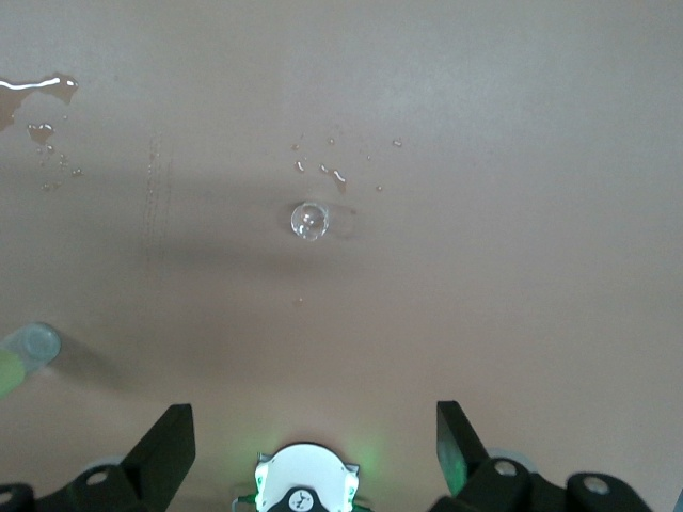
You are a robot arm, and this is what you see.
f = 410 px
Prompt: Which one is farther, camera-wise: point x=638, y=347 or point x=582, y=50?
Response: point x=638, y=347

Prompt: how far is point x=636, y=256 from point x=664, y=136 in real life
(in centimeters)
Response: 17.9

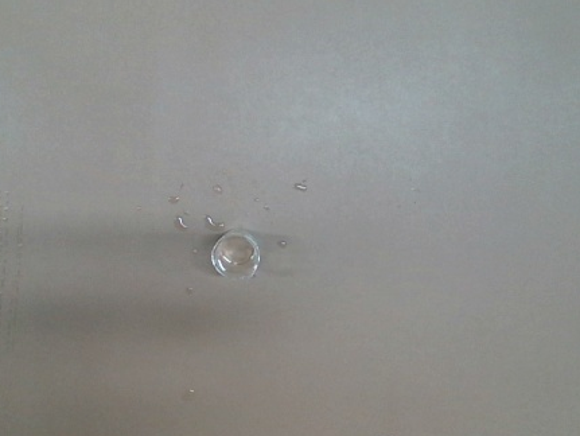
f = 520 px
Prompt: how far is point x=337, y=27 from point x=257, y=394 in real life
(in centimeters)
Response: 44.1

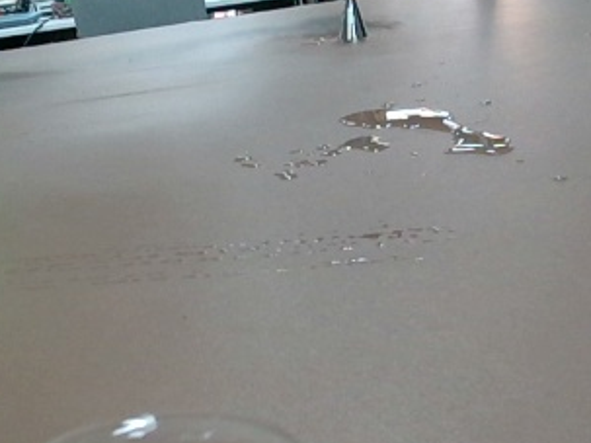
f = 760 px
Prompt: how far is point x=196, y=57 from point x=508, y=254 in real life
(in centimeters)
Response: 83.6

